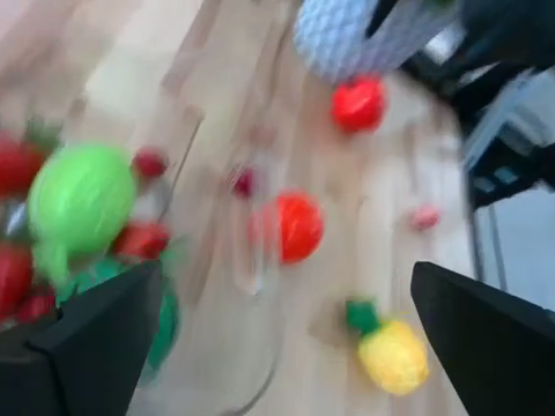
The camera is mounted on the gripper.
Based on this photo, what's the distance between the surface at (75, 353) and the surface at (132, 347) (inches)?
The estimated distance from the surface at (132, 347) to the surface at (75, 353) is 0.9 inches.
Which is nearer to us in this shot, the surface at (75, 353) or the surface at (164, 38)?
In the depth comparison of the surface at (75, 353) and the surface at (164, 38), the closer one is the surface at (75, 353).
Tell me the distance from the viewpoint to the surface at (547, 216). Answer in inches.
The surface at (547, 216) sits 116.2 inches from the camera.
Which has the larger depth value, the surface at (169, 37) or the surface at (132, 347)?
From the camera's viewpoint, the farther of the surface at (169, 37) and the surface at (132, 347) is the surface at (169, 37).
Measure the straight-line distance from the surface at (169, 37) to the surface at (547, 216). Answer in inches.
The segment joining the surface at (169, 37) and the surface at (547, 216) has a length of 133.8 inches.
